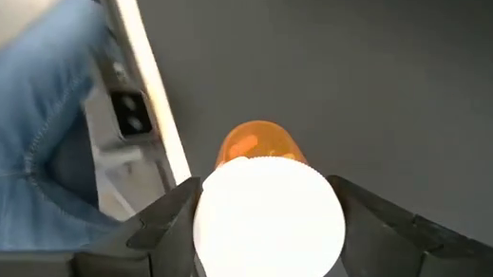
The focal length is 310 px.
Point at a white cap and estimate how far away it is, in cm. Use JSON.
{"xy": [270, 227], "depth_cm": 8.8}
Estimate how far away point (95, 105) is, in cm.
22.7
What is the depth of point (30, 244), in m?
0.55
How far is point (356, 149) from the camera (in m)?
0.21
